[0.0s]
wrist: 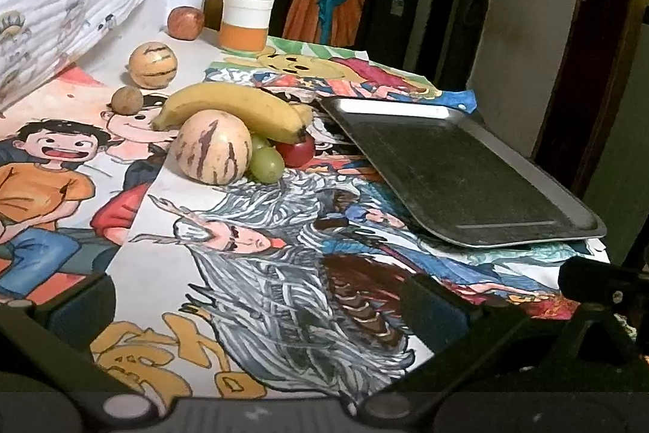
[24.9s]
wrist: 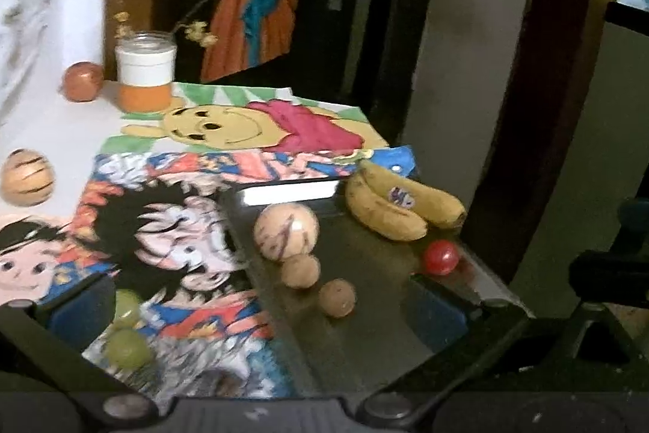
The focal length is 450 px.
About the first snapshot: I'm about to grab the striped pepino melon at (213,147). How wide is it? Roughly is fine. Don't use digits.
Fifty-three millimetres.
